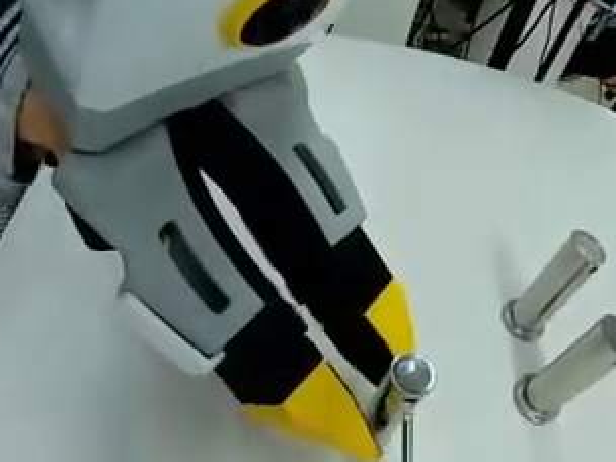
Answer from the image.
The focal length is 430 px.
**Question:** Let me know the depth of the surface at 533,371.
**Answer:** 18.3cm

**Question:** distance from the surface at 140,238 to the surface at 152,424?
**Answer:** 9.3cm

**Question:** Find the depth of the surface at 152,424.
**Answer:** 15.2cm

